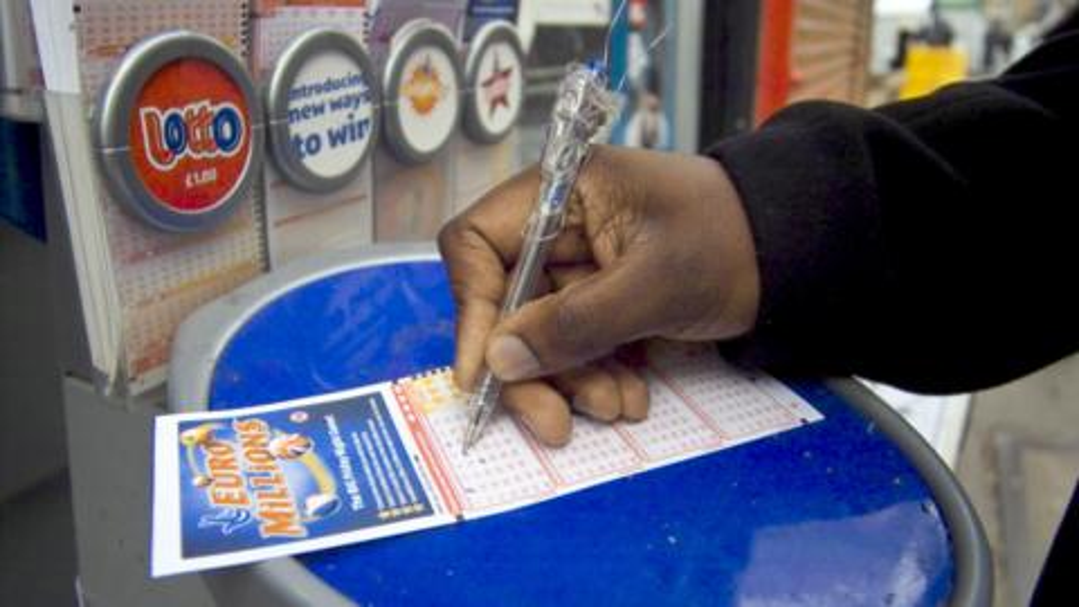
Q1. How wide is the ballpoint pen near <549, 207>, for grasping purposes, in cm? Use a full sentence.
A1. The estimated width of the ballpoint pen near <549, 207> is 0.9 cm.

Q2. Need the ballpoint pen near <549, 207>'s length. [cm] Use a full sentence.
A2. The length of the ballpoint pen near <549, 207> is about 13.4 cm.

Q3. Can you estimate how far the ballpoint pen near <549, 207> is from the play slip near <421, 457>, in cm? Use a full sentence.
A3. The segment joining the play slip near <421, 457> and the ballpoint pen near <549, 207> has a length of 9.2 cm.

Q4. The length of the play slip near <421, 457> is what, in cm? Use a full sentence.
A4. The estimate for the length of the play slip near <421, 457> is 20.7 cm.

